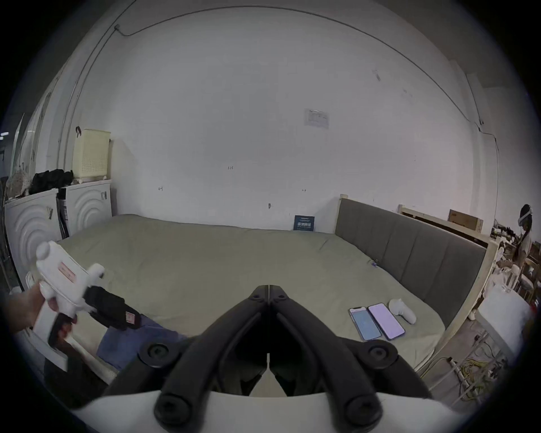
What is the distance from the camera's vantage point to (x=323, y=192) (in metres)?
1.314

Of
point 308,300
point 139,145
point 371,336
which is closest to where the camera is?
point 371,336

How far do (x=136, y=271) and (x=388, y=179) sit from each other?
2055mm

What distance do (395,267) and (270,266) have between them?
0.594 meters

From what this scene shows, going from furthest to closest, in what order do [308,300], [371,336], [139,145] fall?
1. [139,145]
2. [308,300]
3. [371,336]

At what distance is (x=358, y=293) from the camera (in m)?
0.520

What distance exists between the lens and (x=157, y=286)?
0.443m

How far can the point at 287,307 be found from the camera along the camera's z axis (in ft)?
0.259

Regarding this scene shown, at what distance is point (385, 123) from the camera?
1.198m

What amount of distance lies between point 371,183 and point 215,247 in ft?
4.765

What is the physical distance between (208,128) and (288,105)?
0.687 meters

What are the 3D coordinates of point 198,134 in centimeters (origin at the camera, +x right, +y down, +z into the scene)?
(-58.9, -67.0, 111.7)

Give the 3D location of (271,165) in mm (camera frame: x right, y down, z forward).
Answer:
(10, -404, 1232)

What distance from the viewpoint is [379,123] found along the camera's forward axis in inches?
47.09

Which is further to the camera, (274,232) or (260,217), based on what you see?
(260,217)

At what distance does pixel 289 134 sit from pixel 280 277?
1.078 meters

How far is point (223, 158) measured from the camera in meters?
1.183

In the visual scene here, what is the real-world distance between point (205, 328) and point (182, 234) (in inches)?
29.65

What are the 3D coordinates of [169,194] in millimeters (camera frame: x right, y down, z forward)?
(-874, -194, 1202)

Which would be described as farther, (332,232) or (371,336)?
(332,232)

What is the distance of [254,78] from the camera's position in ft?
3.387

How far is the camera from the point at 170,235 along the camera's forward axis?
0.894 meters

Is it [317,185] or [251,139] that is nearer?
[251,139]
